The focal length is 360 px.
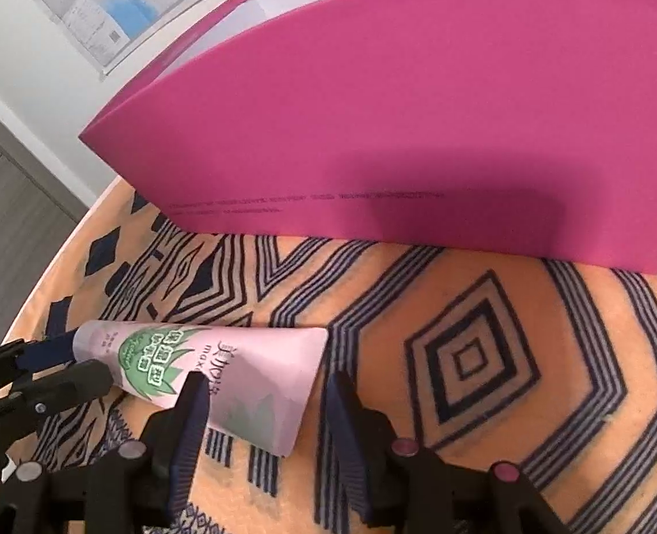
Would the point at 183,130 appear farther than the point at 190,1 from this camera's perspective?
No

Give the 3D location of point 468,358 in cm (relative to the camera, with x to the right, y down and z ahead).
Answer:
(4.8, 3.0, 11.1)

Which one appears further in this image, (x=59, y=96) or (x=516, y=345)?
(x=59, y=96)

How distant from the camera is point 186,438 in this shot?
0.253 feet

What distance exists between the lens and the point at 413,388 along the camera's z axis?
0.113m

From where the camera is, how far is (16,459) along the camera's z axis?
16.9 cm

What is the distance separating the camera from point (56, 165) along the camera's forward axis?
3.309 feet

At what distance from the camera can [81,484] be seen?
5.5 cm

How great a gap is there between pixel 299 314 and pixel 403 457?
0.088 m

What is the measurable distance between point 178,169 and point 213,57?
0.270 ft

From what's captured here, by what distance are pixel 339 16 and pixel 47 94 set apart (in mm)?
1044

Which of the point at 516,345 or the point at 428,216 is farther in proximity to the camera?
the point at 428,216

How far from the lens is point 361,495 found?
0.070 meters

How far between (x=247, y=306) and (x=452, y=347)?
0.099 m

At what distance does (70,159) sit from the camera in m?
0.974

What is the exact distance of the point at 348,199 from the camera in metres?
0.142

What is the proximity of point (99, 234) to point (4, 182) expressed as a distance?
1.079 meters

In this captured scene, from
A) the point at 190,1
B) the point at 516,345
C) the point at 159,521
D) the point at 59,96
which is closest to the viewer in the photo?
the point at 159,521

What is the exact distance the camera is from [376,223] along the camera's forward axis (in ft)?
0.486

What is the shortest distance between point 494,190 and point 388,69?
5.1 cm

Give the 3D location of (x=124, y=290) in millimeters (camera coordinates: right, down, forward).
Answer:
(-149, 15, 230)

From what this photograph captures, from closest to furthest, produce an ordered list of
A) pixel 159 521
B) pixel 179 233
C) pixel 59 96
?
pixel 159 521 < pixel 179 233 < pixel 59 96

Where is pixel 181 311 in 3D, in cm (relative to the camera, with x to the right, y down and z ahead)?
(-8.3, 2.5, 18.7)
